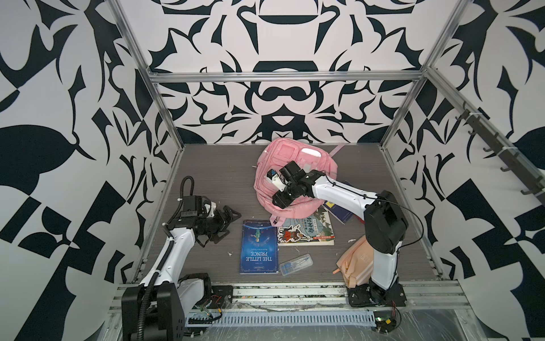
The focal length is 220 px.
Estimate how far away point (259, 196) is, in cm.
96.9
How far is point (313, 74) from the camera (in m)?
0.977
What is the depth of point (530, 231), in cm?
57.2
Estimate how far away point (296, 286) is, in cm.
78.6
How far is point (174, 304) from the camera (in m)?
0.415
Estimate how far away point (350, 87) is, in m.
1.026
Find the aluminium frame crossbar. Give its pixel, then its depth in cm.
(152, 77), 95.0 cm
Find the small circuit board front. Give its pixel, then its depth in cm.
(385, 321), 71.4 cm
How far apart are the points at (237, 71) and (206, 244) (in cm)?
73.0
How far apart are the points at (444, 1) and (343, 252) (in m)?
0.984
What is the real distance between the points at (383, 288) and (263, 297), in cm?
39.7
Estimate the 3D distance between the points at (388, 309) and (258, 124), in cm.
97.5
